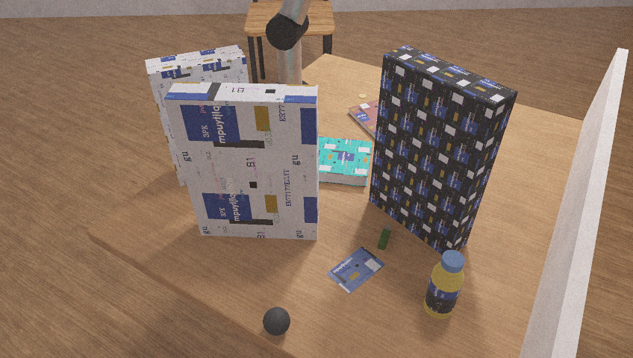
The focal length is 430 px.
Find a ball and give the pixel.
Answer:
[276, 321]

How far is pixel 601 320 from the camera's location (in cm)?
140.5

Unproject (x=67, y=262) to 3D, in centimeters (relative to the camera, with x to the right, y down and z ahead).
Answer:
(-91.9, 31.0, 159.7)

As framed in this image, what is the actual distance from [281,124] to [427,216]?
29.8 cm

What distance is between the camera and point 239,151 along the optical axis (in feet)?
2.108

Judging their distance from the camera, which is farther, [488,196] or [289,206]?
[488,196]

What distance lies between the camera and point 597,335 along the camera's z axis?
1.367m

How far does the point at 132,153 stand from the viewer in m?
2.090

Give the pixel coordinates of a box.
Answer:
[249,156]

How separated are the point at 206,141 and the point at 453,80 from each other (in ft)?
1.174

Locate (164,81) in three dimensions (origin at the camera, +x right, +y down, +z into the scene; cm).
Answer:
(-25.6, -16.4, 72.8)

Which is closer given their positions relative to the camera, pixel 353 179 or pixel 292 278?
pixel 292 278

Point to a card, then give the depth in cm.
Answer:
(355, 269), 71.7 cm

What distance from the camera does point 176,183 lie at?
2.898ft

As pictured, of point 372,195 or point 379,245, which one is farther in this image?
point 372,195

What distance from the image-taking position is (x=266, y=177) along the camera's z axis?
674 mm

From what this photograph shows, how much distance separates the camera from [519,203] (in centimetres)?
83.2

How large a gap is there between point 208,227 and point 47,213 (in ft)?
4.538

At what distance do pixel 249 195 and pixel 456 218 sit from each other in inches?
12.97

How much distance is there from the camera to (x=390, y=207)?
796 millimetres
